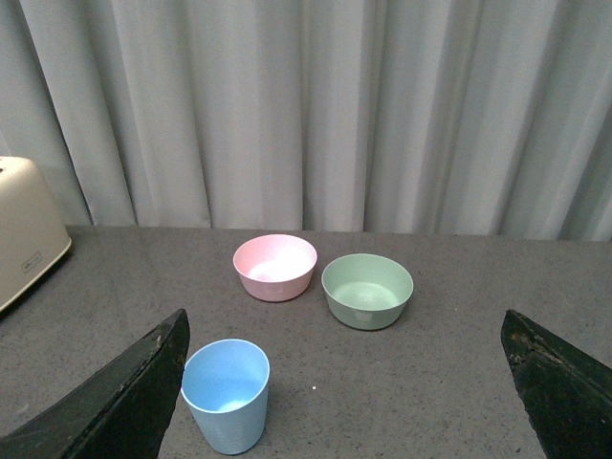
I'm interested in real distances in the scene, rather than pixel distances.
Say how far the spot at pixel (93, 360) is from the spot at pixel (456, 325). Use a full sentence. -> distance from the spot at pixel (93, 360) to the spot at pixel (456, 325) is roughly 0.447 m
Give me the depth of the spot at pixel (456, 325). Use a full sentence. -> The camera is separated from the spot at pixel (456, 325) by 0.490 m.
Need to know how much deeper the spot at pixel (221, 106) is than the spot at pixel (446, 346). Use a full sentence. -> Depth-wise, the spot at pixel (221, 106) exceeds the spot at pixel (446, 346) by 0.142 m.
